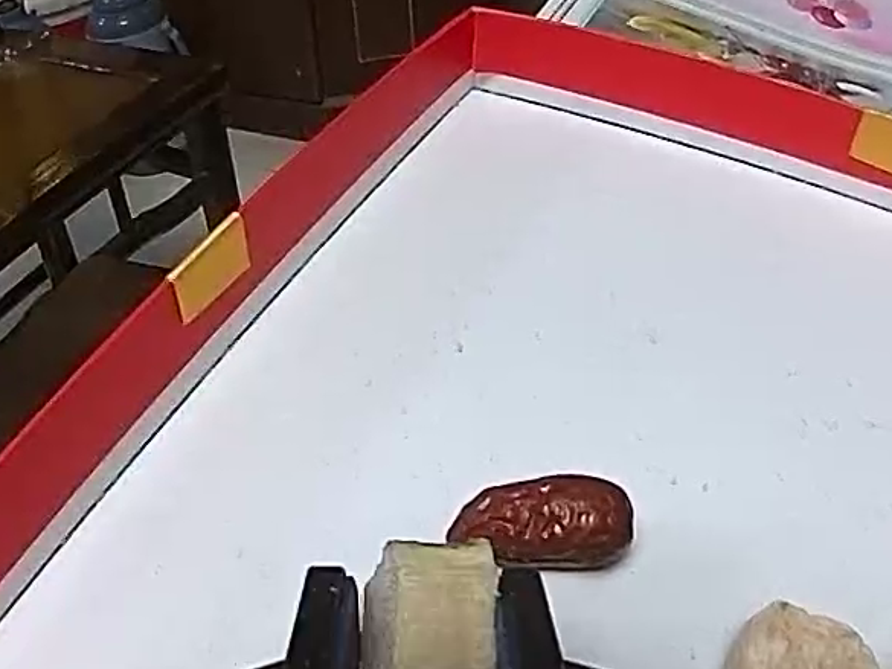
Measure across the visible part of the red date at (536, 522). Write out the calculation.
True span ≈ 3.2 cm
Edges: (453, 522), (633, 522)
Apparent span = 633 − 453 = 180 px
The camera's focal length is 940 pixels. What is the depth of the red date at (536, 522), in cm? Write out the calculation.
Depth = focal length × true span / apparent span = 940 × 3.2 / 180 = 16.7 cm
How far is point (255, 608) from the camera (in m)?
0.16
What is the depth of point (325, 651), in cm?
10.2
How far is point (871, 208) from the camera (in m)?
0.25
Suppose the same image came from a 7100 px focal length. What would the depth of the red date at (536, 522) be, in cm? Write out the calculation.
Depth = focal length × true span / apparent span = 7100 × 3.2 / 180 = 126.2 cm
